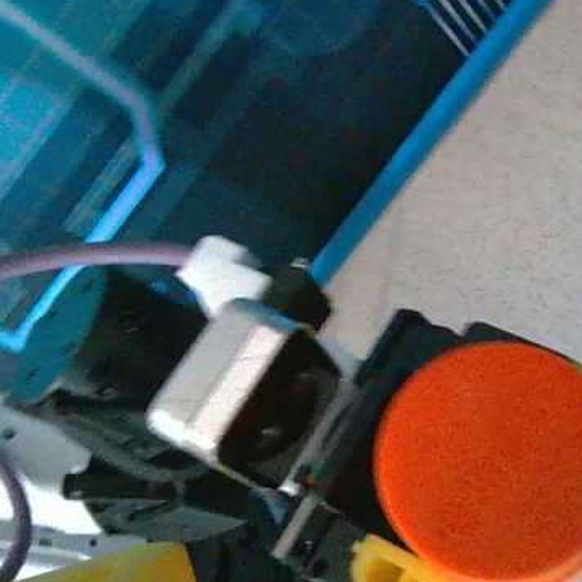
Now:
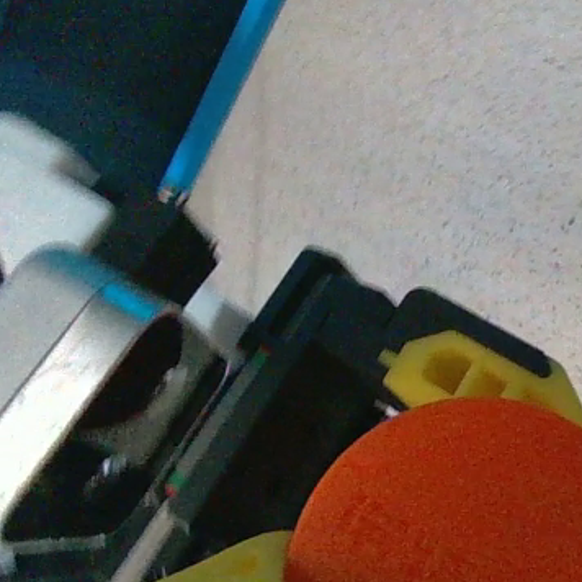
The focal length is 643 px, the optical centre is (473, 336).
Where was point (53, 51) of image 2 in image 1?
[246, 170]
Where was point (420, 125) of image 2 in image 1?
[532, 268]
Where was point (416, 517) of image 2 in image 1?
moved
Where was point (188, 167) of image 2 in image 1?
[324, 271]
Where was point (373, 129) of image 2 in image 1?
[491, 266]
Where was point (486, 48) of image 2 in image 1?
out of view
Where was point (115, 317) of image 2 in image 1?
moved
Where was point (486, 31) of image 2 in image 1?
out of view
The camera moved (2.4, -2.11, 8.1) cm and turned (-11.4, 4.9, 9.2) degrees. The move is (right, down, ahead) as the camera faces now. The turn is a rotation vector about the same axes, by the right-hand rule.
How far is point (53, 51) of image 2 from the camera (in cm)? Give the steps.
Match in image 1: (246, 170)
Lens distortion: too large to triangulate
Depth ≈ 56.1 cm
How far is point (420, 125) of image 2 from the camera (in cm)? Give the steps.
Match in image 1: (532, 268)
Lens distortion: small
Corrected for the turn = (532, 268) rotated by (11.4, -4.9, -9.2) degrees = (456, 130)
Parallax in x = 456 - 420 = 36 px
Pixels from centre = 456 - 473 = -17 px
Depth = (focal length × move right - pixels from centre × move ahead) / parallax = (643 × 2.4 - (-17) × 8.1) / 36 = (1543.2 - (-137.7)) / 36 = 1680.9 / 36 = 46.7 cm
